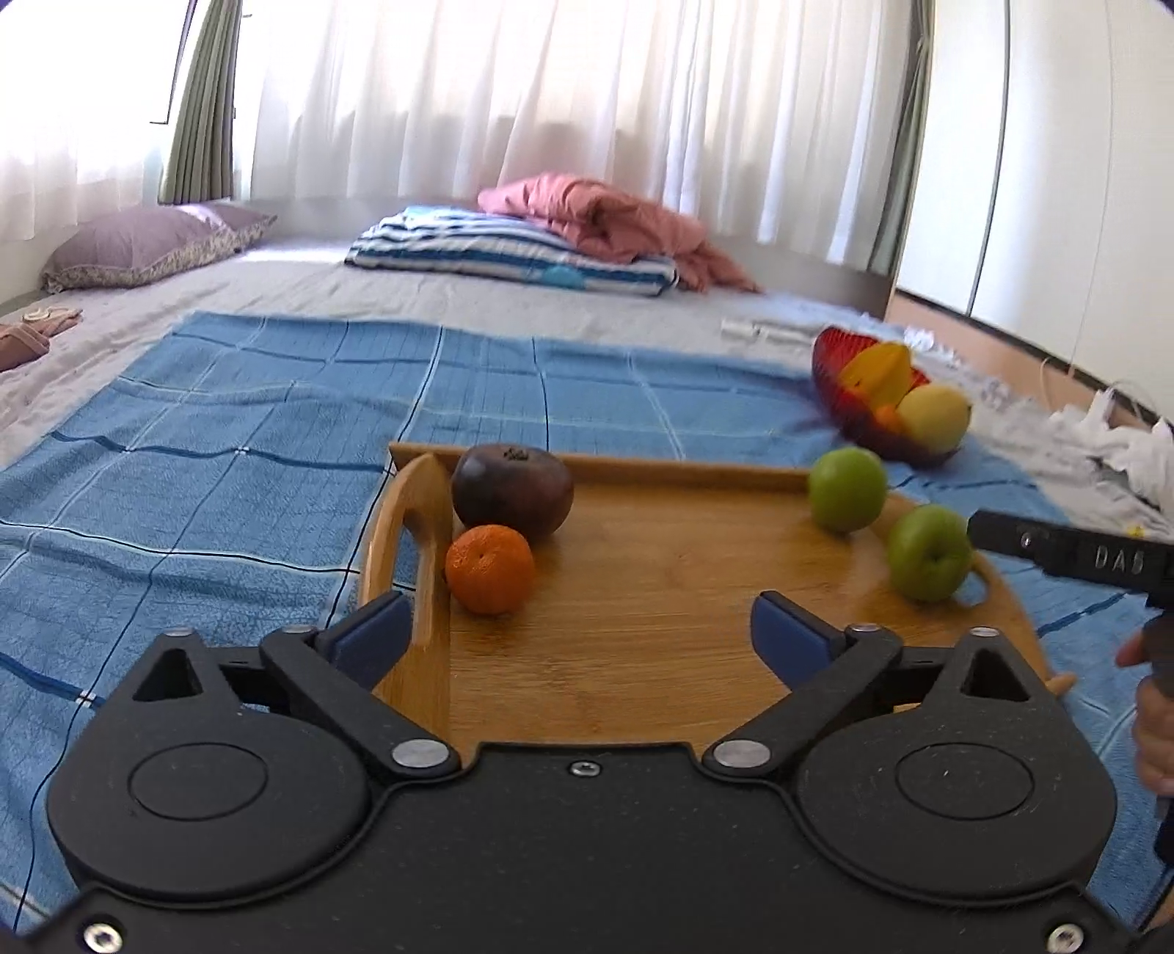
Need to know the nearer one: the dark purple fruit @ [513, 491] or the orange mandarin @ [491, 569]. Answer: orange mandarin
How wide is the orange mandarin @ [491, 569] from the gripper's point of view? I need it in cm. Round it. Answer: 4
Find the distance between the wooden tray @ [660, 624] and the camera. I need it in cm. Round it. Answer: 25
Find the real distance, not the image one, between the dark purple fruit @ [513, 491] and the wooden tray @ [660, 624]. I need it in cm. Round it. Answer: 10
